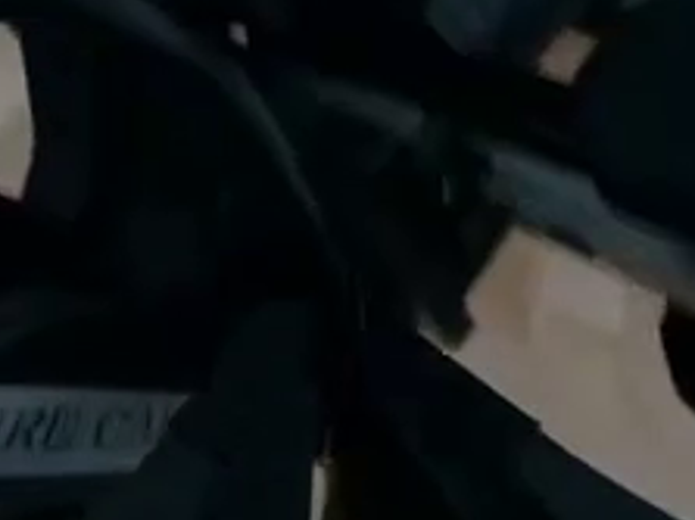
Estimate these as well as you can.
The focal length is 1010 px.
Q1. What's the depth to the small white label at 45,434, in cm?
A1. Close to 11.0cm.

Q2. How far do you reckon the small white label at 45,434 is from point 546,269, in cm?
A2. 40.0cm or so.

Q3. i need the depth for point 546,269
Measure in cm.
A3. 49.0cm, roughly.

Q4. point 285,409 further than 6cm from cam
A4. yes

